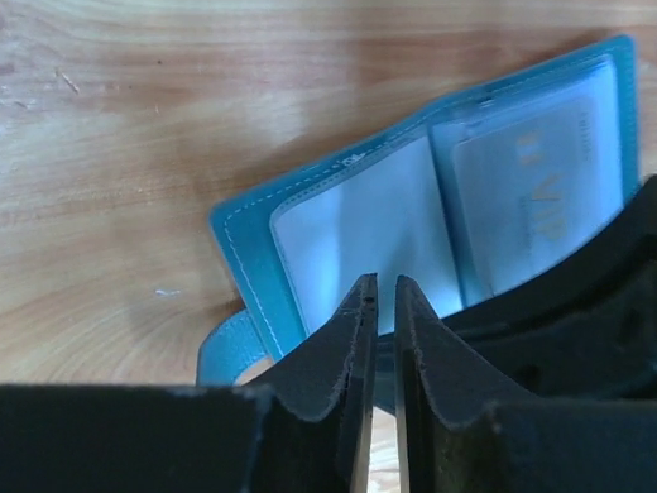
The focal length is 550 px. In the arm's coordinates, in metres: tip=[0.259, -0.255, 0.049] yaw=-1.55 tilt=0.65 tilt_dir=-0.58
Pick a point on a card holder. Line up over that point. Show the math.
Card holder: at (464, 197)
Spot straight below the gripper: (346, 243)
Gap right in the picture ≈ 0.040 m
Gap up in the picture ≈ 0.011 m
Picture right, in the arm's axes = (cos(yaw), sin(yaw)) = (cos(-1.55), sin(-1.55)) = (0.021, -1.000)
Picture up, in the arm's axes = (-sin(yaw), cos(yaw)) = (1.000, 0.021)
Move = gap right × picture right + gap up × picture up = 0.040 × (0.021, -1.000) + 0.011 × (1.000, 0.021) = (0.012, -0.040) m
New position = tip + move = (0.259, -0.255) + (0.012, -0.040) = (0.271, -0.295) m
Length of the move = √(0.012² + (-0.040)²) = 0.042 m
Lined up already (within 0.02 m)? 0.042 ≥ 0.02, so no
